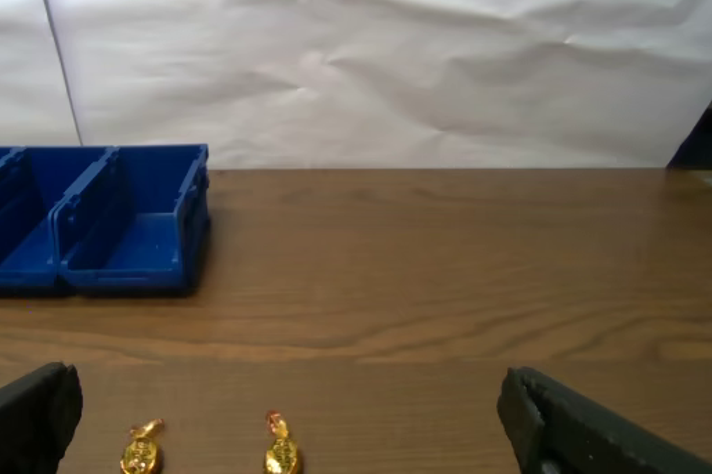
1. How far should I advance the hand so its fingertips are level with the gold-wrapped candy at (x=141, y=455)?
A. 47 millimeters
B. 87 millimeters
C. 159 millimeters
B. 87 millimeters
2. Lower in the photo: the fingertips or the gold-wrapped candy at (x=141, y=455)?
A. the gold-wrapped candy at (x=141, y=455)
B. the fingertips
A. the gold-wrapped candy at (x=141, y=455)
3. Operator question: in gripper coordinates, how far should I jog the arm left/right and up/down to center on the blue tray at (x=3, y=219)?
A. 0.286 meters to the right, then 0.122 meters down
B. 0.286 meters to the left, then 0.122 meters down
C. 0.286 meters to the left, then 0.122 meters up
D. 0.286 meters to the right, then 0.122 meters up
B. 0.286 meters to the left, then 0.122 meters down
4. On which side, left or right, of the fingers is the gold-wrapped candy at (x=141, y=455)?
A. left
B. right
A. left
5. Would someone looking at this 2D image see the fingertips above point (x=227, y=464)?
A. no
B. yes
B. yes
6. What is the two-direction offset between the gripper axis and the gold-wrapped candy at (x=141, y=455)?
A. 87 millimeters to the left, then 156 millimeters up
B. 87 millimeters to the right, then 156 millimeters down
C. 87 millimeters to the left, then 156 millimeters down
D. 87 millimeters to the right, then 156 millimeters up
C. 87 millimeters to the left, then 156 millimeters down
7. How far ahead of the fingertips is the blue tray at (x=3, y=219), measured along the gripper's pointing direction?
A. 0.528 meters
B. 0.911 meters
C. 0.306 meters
C. 0.306 meters
